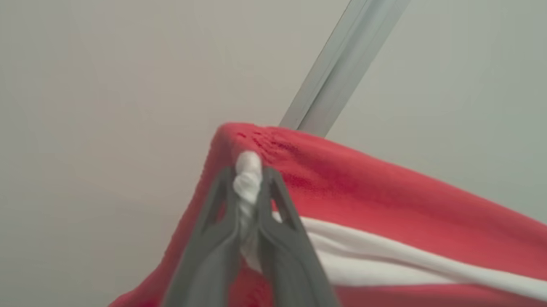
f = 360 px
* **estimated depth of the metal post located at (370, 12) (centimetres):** 41.2
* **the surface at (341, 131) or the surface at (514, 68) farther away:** surface at (514, 68)
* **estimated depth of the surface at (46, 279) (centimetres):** 36.6
